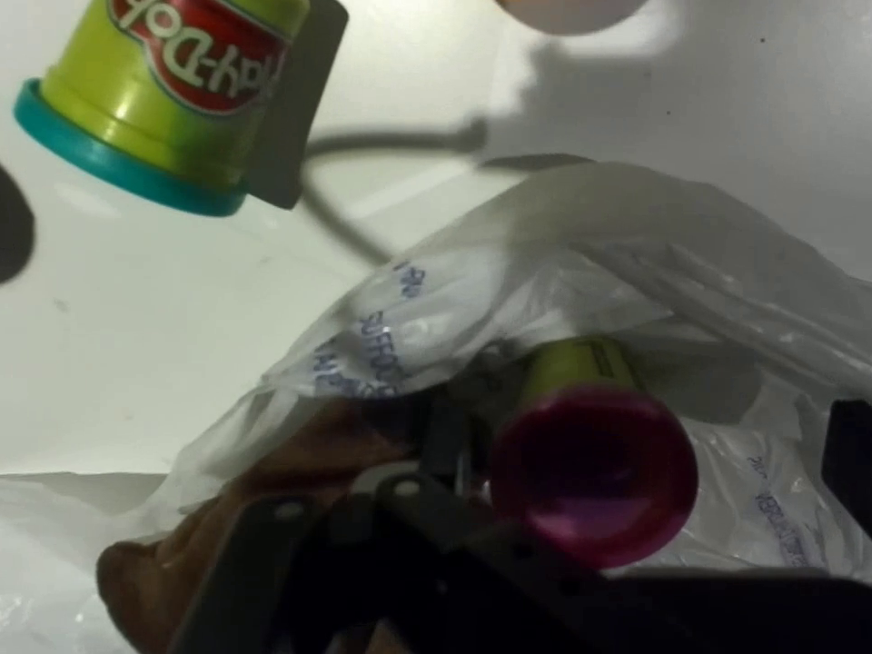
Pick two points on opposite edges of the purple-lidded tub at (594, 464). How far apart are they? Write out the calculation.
True span ≈ 5.1 cm
Opposite edges: (520, 405), (691, 510)
Apparent span = √((691 − 520)² + (510 − 405)²) = 201 px
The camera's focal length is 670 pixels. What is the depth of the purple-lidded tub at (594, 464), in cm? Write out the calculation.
Distance from the camera = focal length × true span / apparent span = 670 × 5.1 / 201 = 17.0 cm
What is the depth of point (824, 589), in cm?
9.3
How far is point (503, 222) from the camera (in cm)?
15.4
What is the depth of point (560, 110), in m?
0.182
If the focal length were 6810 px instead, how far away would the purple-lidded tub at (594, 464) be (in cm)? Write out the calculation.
Distance from the camera = focal length × true span / apparent span = 6810 × 5.1 / 201 = 172.8 cm
